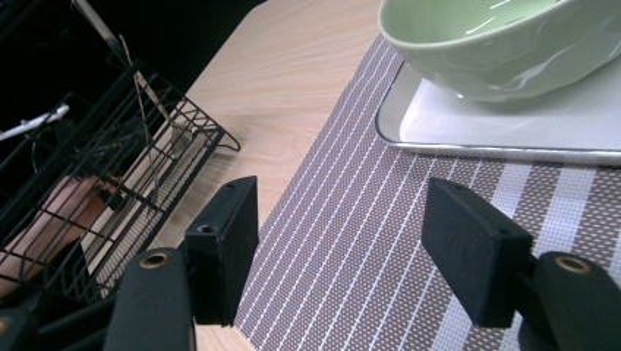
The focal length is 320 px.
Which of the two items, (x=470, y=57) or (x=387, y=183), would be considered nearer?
(x=470, y=57)

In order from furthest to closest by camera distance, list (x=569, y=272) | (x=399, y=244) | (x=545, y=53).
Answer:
(x=399, y=244)
(x=545, y=53)
(x=569, y=272)

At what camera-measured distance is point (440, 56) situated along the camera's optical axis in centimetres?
13.4

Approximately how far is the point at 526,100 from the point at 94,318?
0.198 m

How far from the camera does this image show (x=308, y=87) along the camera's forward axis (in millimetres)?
338

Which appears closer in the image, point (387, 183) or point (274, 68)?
point (387, 183)

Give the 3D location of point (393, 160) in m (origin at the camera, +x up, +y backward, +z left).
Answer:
(0.010, -0.205, -0.054)

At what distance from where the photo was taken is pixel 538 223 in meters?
0.134

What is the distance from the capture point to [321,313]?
176mm

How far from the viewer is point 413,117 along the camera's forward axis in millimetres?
210

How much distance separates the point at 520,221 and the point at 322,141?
0.159 metres

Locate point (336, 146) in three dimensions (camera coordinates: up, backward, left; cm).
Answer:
(2.2, -25.1, -2.0)

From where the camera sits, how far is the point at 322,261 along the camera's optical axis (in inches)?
7.70

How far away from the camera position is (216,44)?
127.9cm

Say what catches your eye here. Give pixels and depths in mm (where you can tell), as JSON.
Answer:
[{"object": "bowl", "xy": [504, 44], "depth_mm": 118}, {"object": "basket", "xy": [94, 192]}, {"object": "placemat", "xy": [352, 242], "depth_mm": 190}]

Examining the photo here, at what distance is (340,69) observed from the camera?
0.316 meters

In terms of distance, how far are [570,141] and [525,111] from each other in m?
0.028

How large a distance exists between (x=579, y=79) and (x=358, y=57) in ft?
0.613
